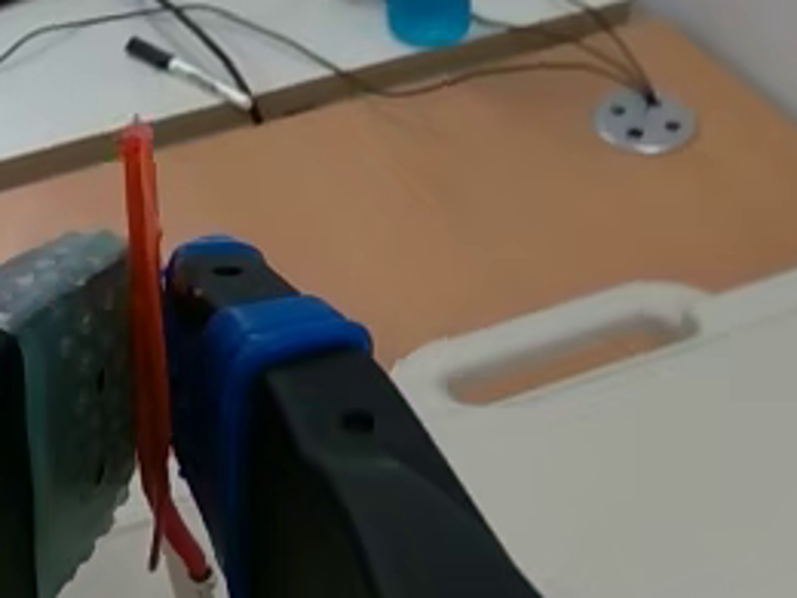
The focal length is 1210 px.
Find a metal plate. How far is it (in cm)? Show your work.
Location: (636, 124)
Edge pixels: (595, 115), (695, 133)
Size in the image = √((695 - 595)² + (133 - 115)²) = 102 px
Physical size ≈ 7.2 cm
Depth = focal length · physical size / size in the image = 1210 · 7.2 / 102 = 85.4 cm
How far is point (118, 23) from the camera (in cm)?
100.9
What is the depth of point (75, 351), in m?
0.11
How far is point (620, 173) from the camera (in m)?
0.85
